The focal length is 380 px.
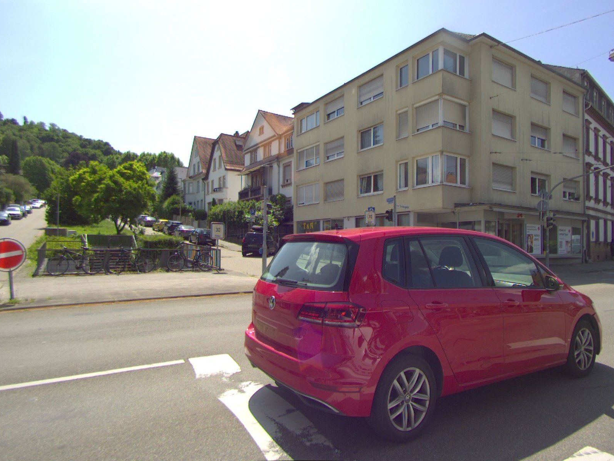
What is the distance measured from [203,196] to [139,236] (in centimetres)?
4090

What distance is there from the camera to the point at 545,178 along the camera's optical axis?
2537 centimetres

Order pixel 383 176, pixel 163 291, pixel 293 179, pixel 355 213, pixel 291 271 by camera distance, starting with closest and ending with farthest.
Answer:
pixel 291 271 < pixel 163 291 < pixel 383 176 < pixel 355 213 < pixel 293 179

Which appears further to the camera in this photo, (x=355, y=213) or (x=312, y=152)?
(x=312, y=152)

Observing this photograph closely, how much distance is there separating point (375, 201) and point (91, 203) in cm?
2141

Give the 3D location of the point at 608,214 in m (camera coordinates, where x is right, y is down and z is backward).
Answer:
(27.50, -1.36, -34.74)

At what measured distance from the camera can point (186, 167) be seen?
2711 inches

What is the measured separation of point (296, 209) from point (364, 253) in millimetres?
29384

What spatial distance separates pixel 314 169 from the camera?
30.1 metres

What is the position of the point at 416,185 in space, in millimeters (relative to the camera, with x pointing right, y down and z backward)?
(6160, -2428, -21434)

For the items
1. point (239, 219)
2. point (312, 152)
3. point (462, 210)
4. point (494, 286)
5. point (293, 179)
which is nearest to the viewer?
point (494, 286)

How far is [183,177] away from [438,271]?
225 ft

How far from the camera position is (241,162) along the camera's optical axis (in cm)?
5492

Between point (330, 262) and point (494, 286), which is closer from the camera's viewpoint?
point (330, 262)

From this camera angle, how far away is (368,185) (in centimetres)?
2498

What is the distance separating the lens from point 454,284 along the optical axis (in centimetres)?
322

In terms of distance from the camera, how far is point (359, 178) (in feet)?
85.7

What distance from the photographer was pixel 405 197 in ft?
72.5

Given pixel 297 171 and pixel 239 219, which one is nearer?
pixel 297 171

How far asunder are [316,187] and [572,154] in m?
18.9

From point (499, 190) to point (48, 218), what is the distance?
46044mm

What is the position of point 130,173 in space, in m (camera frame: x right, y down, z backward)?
(-14.36, -4.40, -30.62)

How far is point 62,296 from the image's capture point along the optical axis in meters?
8.30
